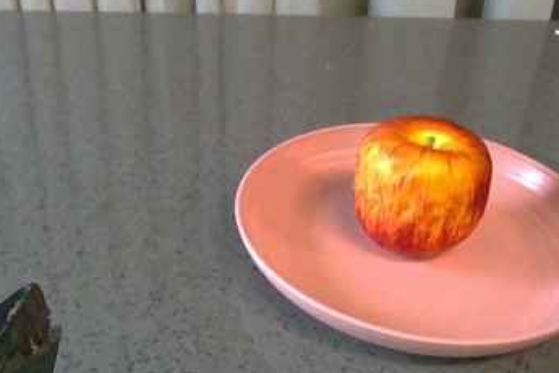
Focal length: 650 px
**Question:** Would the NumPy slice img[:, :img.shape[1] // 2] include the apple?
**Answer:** no

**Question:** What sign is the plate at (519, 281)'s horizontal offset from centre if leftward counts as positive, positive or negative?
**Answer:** negative

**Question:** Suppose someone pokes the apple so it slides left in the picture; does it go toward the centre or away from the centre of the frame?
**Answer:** toward the centre

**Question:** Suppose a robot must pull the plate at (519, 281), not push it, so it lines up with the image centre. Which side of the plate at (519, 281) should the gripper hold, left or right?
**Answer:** left

